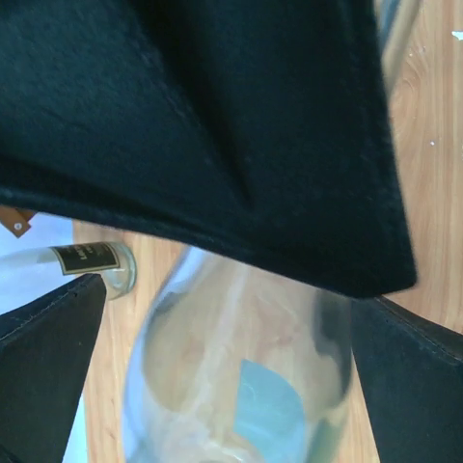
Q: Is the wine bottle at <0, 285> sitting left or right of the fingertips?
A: The wine bottle at <0, 285> lies to the gripper's left.
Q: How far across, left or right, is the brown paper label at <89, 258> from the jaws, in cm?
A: The side offset from the fingertips to the brown paper label at <89, 258> works out to 17.7 cm left.
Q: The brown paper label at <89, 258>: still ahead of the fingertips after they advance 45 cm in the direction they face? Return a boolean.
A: False
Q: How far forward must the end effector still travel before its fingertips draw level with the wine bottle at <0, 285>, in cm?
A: Counting only the direction the gripper points, the wine bottle at <0, 285> is ahead of the jaw tips by 16.7 cm.
